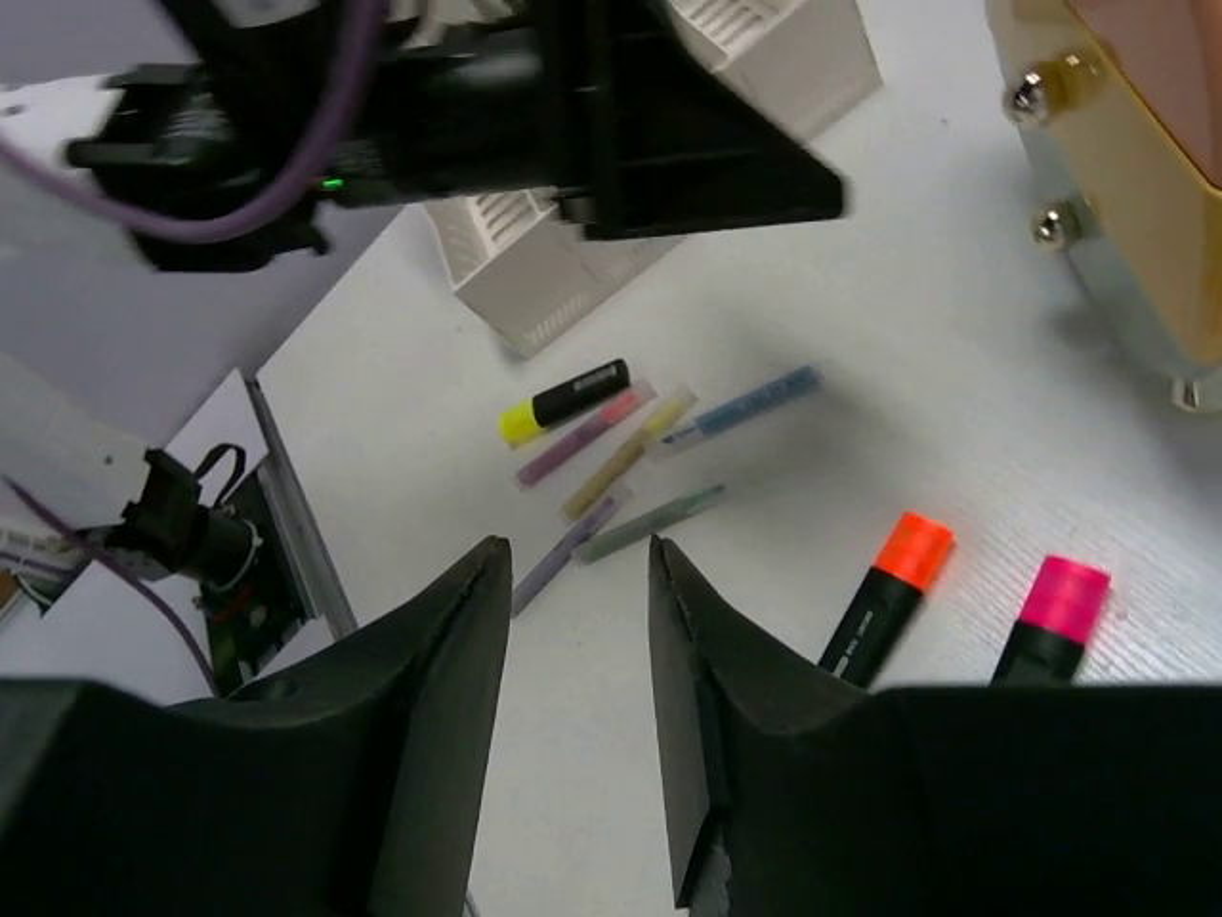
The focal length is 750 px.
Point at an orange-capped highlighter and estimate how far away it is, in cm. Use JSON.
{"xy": [909, 562], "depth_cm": 35.1}
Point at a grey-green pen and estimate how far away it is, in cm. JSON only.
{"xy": [694, 505], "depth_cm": 44.4}
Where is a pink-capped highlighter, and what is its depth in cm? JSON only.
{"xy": [1045, 648], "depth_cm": 30.5}
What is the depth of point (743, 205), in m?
0.257
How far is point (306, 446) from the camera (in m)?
0.723
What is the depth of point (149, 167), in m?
0.281
